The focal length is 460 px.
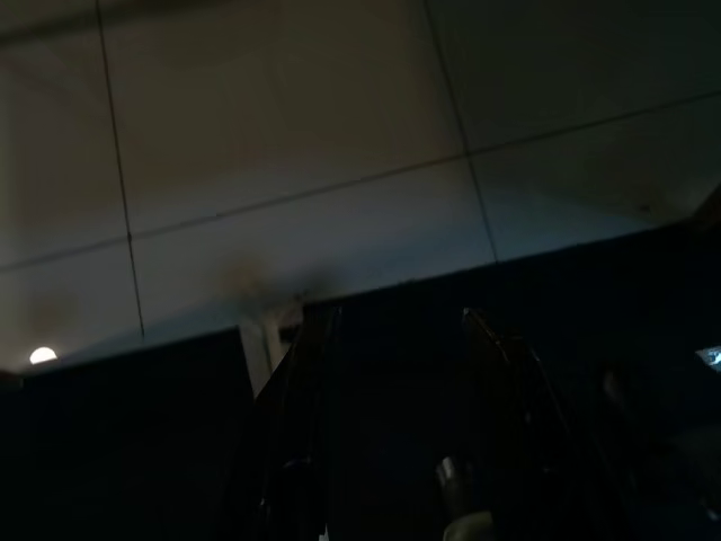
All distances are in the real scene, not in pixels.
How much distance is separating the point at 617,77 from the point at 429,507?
2.559 feet

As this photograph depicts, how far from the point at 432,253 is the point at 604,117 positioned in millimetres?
400

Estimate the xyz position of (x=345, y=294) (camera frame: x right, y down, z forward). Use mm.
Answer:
(-29, 40, 697)

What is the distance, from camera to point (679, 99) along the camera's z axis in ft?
2.63

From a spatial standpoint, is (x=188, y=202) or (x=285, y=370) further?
(x=188, y=202)

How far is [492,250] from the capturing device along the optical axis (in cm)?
69.7

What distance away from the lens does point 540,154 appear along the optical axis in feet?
2.47

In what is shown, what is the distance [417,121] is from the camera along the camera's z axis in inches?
30.39

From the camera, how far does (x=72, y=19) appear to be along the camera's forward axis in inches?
34.08

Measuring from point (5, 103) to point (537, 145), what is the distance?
96.8 centimetres

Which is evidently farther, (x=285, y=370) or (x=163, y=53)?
(x=163, y=53)

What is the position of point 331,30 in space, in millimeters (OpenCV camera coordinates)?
(-59, -425, 817)

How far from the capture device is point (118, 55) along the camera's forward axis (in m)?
0.84

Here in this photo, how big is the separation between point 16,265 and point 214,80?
0.47m

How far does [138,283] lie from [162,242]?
7.7cm

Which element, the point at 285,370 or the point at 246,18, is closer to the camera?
the point at 285,370

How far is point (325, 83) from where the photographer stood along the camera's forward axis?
0.80 metres

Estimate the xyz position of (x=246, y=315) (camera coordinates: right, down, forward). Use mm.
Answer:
(-182, 72, 705)

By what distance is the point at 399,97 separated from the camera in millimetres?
784

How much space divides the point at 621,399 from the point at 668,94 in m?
0.55

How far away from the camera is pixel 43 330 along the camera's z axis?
2.475 feet
